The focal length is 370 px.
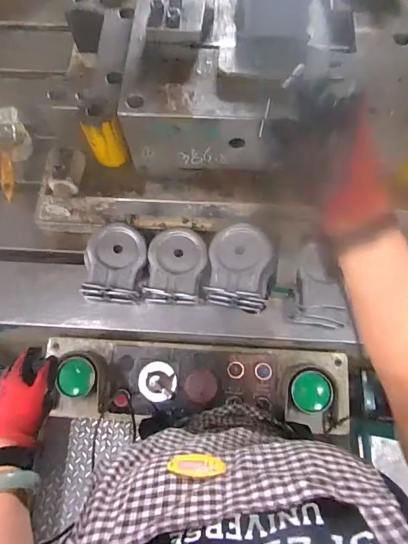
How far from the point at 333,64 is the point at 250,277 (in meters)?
0.310

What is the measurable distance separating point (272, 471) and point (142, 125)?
0.424 meters

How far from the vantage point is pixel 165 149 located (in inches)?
20.88

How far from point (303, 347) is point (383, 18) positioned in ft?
1.698

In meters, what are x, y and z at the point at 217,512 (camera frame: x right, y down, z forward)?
(0.010, 0.169, 0.261)

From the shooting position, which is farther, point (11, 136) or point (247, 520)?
point (11, 136)

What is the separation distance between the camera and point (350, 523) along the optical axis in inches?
9.28

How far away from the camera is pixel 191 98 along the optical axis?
0.474 metres

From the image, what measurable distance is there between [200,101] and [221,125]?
4.0 centimetres

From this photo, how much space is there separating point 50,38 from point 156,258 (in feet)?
2.302

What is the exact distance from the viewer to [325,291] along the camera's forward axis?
1.919 ft

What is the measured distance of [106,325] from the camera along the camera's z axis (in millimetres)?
664

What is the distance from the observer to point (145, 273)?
25.16 inches

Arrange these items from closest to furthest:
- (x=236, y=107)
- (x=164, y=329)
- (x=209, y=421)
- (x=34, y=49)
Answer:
1. (x=236, y=107)
2. (x=209, y=421)
3. (x=164, y=329)
4. (x=34, y=49)

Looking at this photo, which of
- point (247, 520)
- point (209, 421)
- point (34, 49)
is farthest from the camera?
point (34, 49)

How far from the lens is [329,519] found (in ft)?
0.796

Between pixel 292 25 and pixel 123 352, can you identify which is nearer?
pixel 292 25

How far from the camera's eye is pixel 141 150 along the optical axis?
534 millimetres

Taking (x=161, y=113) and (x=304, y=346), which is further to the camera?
(x=304, y=346)

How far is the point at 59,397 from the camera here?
68.4 cm

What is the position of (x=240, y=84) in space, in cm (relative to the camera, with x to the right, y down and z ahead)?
(4.6, -23.4, 46.6)

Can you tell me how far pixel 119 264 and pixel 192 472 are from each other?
1.272ft

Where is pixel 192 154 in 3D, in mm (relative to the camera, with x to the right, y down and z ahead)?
(-16, -169, 535)
